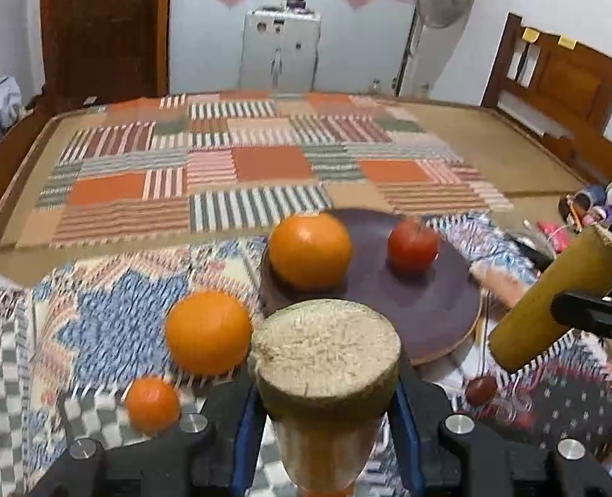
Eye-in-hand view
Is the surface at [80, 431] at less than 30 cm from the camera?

Yes

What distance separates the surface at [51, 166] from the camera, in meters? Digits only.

0.803

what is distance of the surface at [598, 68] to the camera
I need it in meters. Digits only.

0.992

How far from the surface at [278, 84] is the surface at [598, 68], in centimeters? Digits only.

143.7

